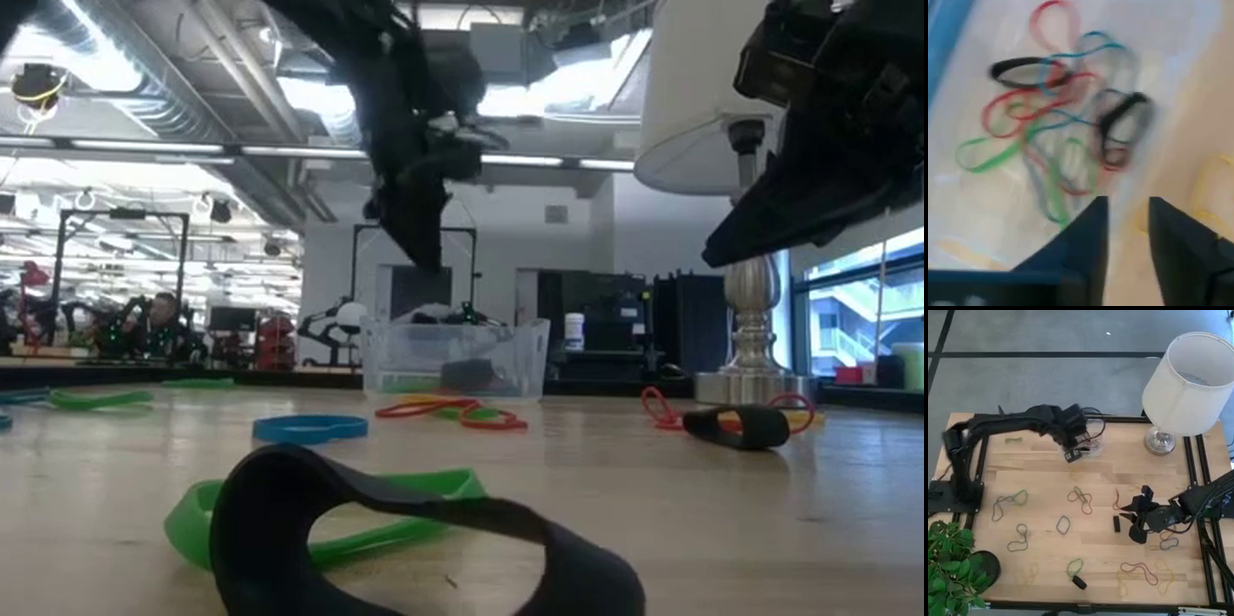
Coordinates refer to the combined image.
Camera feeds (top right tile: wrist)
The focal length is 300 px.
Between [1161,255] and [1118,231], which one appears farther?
[1118,231]

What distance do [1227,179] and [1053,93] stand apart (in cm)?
14.5

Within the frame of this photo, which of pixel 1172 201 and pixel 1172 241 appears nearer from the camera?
pixel 1172 241

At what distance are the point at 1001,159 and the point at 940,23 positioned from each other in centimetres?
11.7

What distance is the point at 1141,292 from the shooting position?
21.9 cm

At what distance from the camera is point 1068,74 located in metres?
0.230

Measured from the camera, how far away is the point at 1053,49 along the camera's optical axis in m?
0.234

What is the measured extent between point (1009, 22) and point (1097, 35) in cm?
7.1

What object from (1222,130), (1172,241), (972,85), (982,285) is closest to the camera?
(982,285)

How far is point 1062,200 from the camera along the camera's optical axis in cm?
22.8

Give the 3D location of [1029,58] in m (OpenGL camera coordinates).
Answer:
(-0.037, 0.070, -0.224)

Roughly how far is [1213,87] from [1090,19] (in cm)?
10.6

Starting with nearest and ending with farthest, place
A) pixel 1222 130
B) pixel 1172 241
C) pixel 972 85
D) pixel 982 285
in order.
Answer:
pixel 982 285 → pixel 1172 241 → pixel 1222 130 → pixel 972 85

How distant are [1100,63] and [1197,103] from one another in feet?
0.256

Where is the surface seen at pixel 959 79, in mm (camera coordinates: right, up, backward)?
(-96, 58, -243)

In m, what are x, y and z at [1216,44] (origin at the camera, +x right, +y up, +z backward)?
(0.101, 0.081, -0.221)

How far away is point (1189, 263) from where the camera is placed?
66 mm

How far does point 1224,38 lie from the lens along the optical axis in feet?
0.724

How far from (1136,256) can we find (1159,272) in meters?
0.138

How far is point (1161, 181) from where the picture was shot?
221 millimetres

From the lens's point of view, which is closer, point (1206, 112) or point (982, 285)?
point (982, 285)

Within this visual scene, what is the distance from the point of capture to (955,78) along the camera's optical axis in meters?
0.243

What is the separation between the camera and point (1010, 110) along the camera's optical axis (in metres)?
0.235
